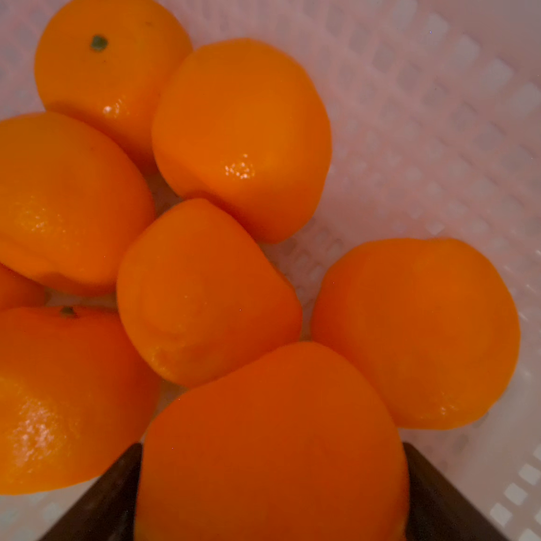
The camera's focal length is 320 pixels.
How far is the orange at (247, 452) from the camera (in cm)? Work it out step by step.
True span ≈ 6.5 cm
Edge pixels: (142, 452), (404, 452)
Span in the image = 404 − 142 = 262 px
Distance = focal length × true span / span in the image = 320 × 6.5 / 262 = 7.9 cm
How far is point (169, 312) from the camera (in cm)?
10.5
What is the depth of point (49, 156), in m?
0.119
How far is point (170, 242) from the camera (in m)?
0.110
